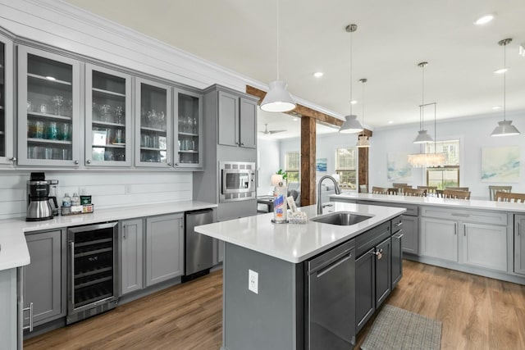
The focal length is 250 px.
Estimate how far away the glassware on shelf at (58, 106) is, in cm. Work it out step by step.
Endpoints: (57, 95), (57, 115)
True size ≈ 19.0 cm
Apparent size = 115 − 95 = 20 px
Distance = focal length × true size ÷ apparent size = 250 × 19.0 ÷ 20 = 237.5 cm
